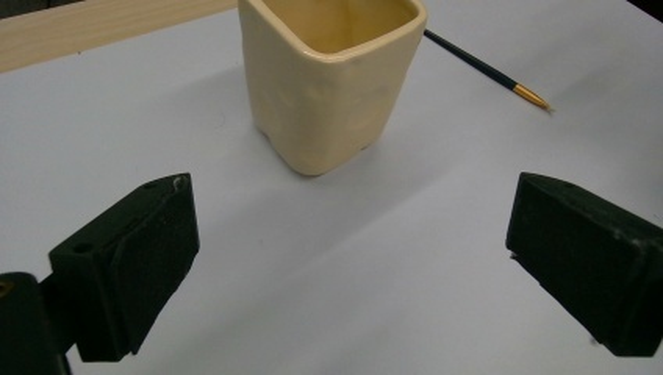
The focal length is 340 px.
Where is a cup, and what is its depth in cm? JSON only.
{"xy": [332, 77], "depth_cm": 16.3}
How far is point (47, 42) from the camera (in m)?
0.316
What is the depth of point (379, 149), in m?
0.272
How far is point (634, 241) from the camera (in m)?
0.062
